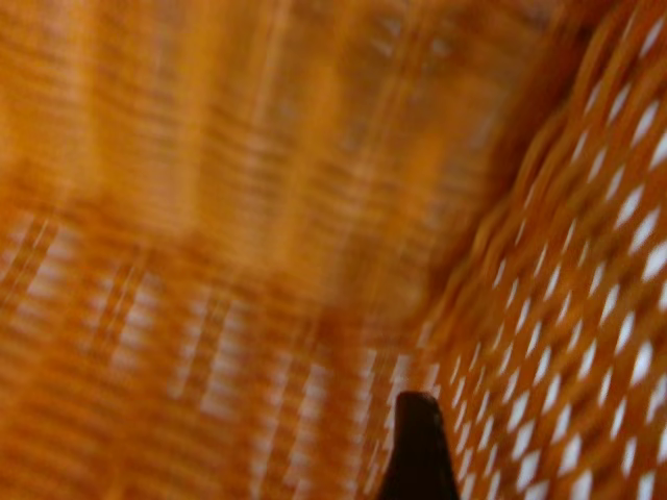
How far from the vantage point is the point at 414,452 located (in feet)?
0.320

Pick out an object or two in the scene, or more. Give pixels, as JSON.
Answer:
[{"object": "brown basket", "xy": [260, 261]}]
